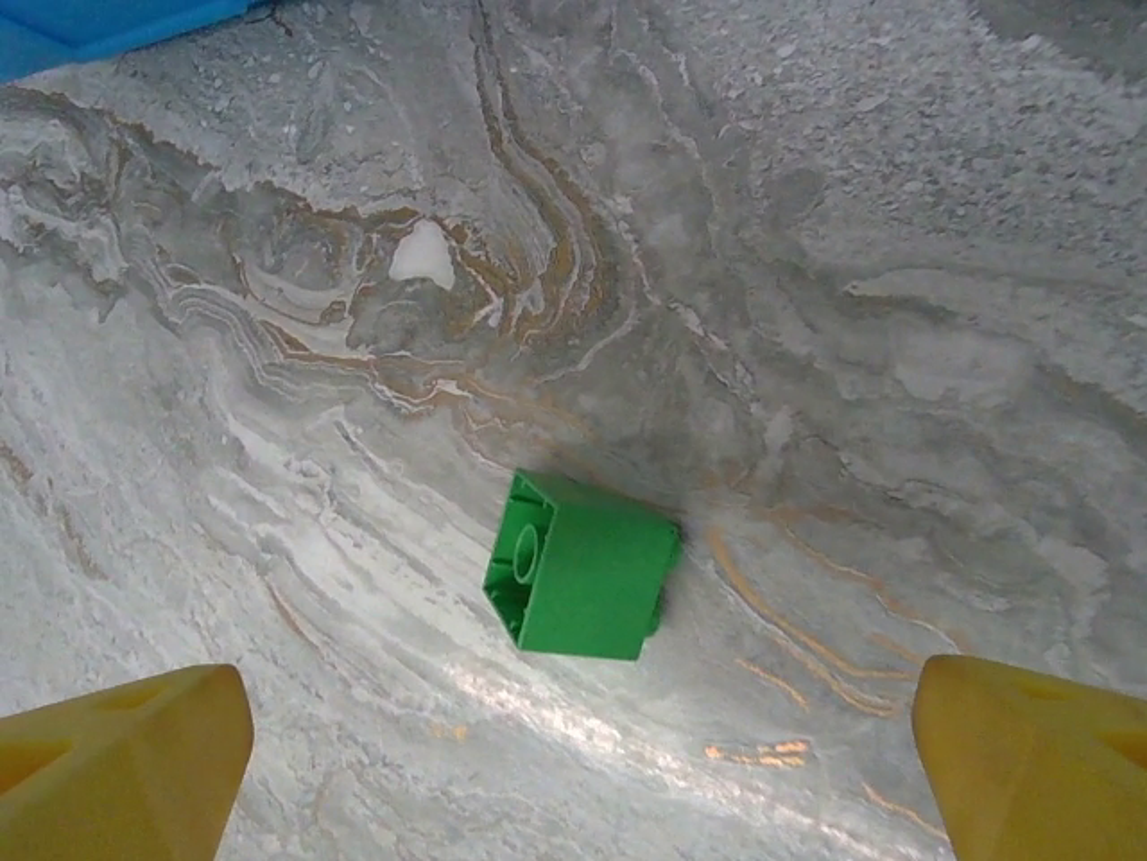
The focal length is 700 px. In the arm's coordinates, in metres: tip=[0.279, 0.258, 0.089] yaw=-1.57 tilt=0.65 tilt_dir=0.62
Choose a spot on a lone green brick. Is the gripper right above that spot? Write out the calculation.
Lone green brick: at (583, 567)
Spot straight below the gripper: (710, 608)
Error right in the image ≈ -0.019 m
Error up in the image ≈ 0.012 m
Image right, in the arm's axes = (cos(yaw), sin(yaw)) = (cos(-1.57), sin(-1.57)) = (0.001, -1.000)
Image up, in the arm's axes = (-sin(yaw), cos(yaw)) = (1.000, 0.001)
Move = error right · image right + error up · image up = -0.019 · (0.001, -1.000) + 0.012 · (1.000, 0.001) = (0.012, 0.019) m
Target = tip + move = (0.279, 0.258) + (0.012, 0.019) = (0.291, 0.277) m
Length of the move = √(0.012² + 0.019²) = 0.022 m
Lined up (within 0.02 m)? 0.022 ≥ 0.02, so no
